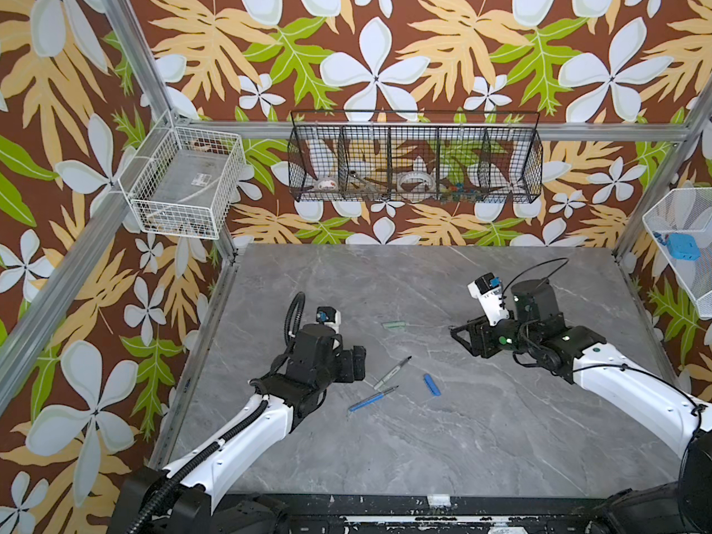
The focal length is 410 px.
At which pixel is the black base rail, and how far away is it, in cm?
(325, 529), 76.5 cm
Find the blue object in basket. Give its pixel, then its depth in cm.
(681, 246), 87.0 cm
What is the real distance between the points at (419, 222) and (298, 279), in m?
0.383
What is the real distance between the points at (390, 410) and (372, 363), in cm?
12.4
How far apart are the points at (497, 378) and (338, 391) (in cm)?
37.5
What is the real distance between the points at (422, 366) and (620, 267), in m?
0.719
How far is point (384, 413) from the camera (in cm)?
91.7
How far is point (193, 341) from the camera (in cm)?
108.0
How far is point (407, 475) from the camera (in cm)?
83.3
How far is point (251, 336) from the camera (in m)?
1.047
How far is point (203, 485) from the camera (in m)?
0.439
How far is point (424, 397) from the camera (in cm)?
94.1
